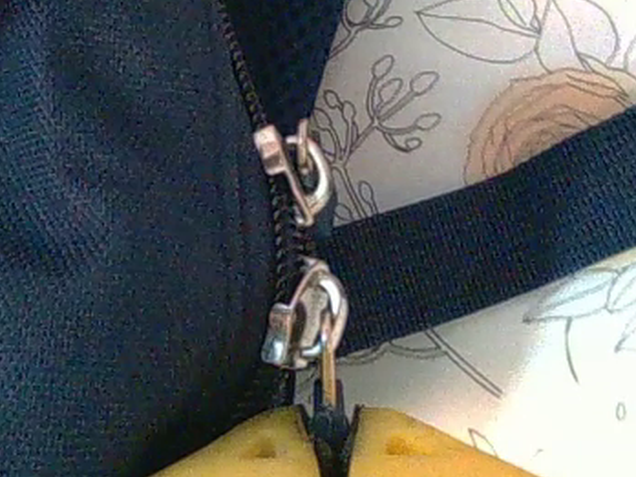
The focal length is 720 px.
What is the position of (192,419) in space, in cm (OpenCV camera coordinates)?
(-1.5, 2.2, 8.9)

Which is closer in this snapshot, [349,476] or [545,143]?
[349,476]

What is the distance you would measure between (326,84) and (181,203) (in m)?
0.078

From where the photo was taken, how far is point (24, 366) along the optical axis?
2.90 inches

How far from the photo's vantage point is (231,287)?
0.093 metres

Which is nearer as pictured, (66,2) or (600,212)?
(66,2)

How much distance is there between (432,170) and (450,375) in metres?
0.042

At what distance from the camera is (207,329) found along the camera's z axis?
8.9 centimetres

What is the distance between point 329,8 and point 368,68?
0.057ft

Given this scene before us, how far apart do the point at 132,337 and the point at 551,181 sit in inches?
3.54

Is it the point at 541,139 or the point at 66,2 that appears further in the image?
the point at 541,139

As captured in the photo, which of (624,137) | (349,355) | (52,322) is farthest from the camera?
(349,355)

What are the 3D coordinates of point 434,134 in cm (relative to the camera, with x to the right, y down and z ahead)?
(2.4, -2.2, 14.8)

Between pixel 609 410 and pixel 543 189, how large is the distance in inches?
1.70

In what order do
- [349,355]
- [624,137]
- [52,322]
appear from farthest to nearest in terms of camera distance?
[349,355]
[624,137]
[52,322]

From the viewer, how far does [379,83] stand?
0.500ft

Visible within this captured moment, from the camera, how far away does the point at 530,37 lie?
0.142 m

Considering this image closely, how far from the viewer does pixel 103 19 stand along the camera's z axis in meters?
0.078

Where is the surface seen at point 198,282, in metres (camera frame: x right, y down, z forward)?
(-0.015, 0.005, 0.088)

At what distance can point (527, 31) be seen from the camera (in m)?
0.142

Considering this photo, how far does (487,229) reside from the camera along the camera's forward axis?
142 millimetres

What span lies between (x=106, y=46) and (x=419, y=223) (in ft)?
0.271

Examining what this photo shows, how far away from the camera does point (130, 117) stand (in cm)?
8.1
